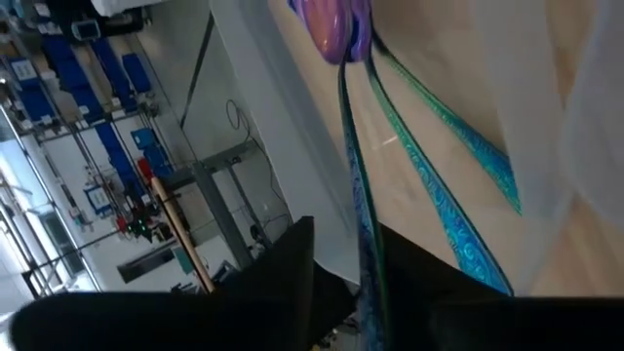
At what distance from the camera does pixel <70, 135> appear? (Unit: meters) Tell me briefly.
3.7 m.
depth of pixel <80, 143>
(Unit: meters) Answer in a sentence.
That's 3.7 m.
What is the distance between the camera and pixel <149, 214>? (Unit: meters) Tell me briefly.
Roughly 3.7 m.
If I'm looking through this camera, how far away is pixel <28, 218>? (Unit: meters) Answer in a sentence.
Its depth is about 3.5 m.
